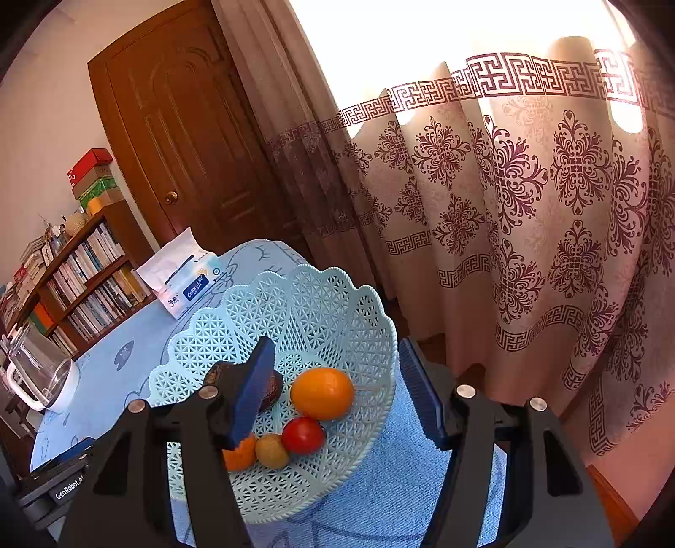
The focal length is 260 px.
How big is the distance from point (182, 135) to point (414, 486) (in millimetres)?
1483

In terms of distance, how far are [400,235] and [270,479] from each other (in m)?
0.693

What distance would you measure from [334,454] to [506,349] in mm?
389

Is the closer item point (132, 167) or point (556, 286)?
point (556, 286)

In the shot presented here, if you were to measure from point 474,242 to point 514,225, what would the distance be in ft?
0.942

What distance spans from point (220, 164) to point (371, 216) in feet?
2.688

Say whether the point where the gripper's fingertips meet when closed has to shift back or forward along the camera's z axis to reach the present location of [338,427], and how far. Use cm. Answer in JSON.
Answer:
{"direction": "forward", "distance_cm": 2.2}

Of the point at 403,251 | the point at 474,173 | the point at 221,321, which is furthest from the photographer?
the point at 403,251

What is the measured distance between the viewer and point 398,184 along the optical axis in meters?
0.651

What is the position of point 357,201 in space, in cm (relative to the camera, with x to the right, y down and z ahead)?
(8.9, -29.1, 98.1)

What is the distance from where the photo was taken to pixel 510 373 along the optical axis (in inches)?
15.60

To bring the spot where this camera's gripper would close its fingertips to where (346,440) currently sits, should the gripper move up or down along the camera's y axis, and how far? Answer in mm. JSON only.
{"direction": "down", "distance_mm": 63}

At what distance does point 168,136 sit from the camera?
98.1cm

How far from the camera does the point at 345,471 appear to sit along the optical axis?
0.088 meters

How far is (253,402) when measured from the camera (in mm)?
83

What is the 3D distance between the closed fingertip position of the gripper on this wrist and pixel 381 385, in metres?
0.037

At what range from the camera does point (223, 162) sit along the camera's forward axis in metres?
1.149

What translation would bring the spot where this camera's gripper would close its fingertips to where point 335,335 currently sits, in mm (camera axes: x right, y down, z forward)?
(-1, 13, 82)

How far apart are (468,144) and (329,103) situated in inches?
22.38

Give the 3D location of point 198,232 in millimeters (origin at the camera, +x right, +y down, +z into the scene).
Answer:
(-732, -233, 1245)

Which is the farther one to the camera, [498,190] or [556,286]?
[556,286]

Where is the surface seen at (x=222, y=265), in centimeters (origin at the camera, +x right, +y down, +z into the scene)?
(-19.3, -1.8, 41.5)

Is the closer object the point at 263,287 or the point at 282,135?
the point at 263,287

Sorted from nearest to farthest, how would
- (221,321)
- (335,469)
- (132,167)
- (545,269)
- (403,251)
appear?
(335,469) < (221,321) < (545,269) < (403,251) < (132,167)

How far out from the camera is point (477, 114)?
0.280 m

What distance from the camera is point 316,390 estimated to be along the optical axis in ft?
0.491

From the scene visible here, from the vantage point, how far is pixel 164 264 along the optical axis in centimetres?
37.7
